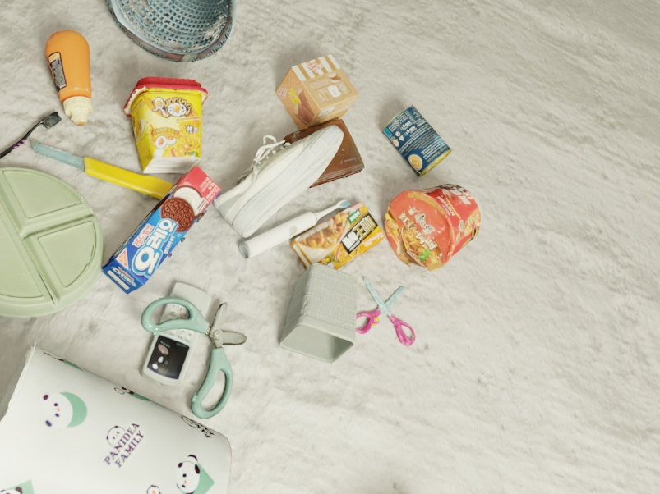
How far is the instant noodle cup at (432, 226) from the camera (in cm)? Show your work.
Edge pixels: (383, 227), (480, 226)
Actual size parallel to the image plane ≈ 16.0 cm
Apparent size = √((480 − 383)² + (227 − 226)²) = 97 px
Focal length ≈ 750 px
Depth = focal length × actual size / apparent size = 750 × 16.0 / 97 = 123.7 cm
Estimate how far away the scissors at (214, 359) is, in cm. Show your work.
Edge pixels: (159, 298), (222, 409)
Actual size parallel to the image plane ≈ 17.5 cm
Apparent size = √((222 − 159)² + (409 − 298)²) = 128 px
Depth = focal length × actual size / apparent size = 750 × 17.5 / 128 = 102.5 cm
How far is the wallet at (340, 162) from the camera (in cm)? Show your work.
Edge pixels: (287, 142), (341, 119)
Actual size parallel to the image plane ≈ 10.2 cm
Apparent size = √((341 − 287)² + (142 − 119)²) = 59 px
Depth = focal length × actual size / apparent size = 750 × 10.2 / 59 = 129.7 cm
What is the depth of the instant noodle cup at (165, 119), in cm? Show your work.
Edge pixels: (165, 77), (165, 173)
Actual size parallel to the image plane ≈ 14.7 cm
Apparent size = 173 − 77 = 96 px
Depth = focal length × actual size / apparent size = 750 × 14.7 / 96 = 114.8 cm
